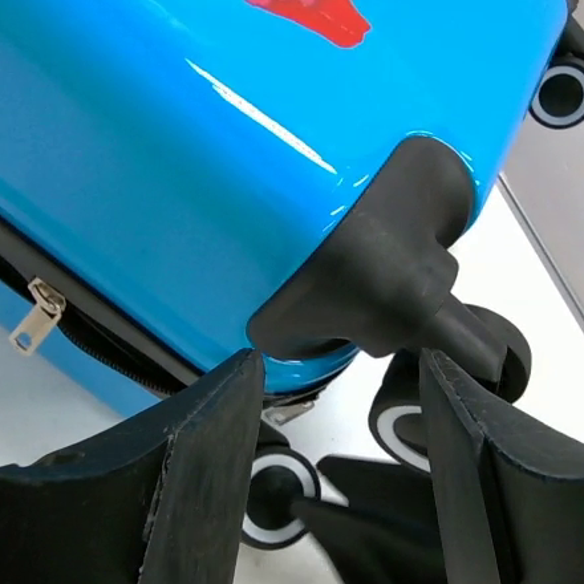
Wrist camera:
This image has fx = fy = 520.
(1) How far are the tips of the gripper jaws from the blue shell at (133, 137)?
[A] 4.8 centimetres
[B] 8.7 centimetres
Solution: B
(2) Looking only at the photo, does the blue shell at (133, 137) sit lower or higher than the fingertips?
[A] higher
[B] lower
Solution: A
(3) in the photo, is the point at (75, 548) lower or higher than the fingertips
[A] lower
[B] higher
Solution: A
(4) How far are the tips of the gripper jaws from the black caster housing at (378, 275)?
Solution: 2.9 centimetres
